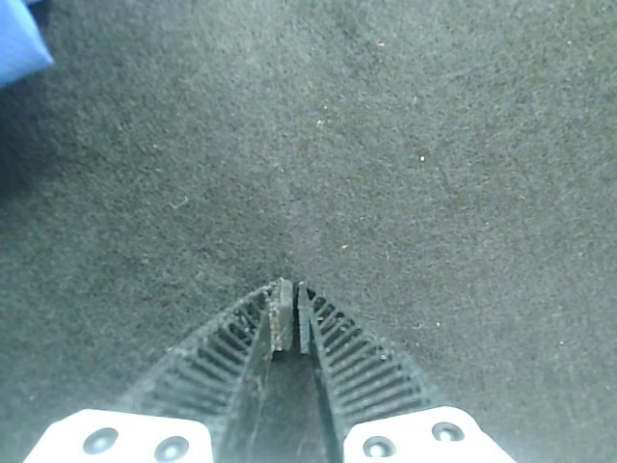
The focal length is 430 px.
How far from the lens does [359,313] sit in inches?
4.75

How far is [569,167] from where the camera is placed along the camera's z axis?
0.126 m

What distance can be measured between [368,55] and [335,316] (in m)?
0.071

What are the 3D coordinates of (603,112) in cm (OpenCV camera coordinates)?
(8.2, -3.5, 12.7)

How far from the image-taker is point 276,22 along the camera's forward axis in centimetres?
11.7

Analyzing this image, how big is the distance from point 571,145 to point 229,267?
104mm

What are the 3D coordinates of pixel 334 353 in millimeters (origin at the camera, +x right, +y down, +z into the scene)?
(3, 26, 93)

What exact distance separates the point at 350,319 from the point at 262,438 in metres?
0.051

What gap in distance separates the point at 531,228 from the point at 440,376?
0.050 m

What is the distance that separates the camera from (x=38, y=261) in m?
0.117

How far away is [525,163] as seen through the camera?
125mm

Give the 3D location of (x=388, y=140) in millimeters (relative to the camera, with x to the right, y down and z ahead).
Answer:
(19, -25, 120)

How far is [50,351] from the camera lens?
12.0 centimetres

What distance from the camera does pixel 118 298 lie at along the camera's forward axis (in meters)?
0.121

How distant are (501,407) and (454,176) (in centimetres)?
6.9

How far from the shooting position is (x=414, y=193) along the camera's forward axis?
120mm

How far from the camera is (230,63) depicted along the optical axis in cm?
11.7

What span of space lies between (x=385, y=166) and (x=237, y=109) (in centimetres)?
4.3
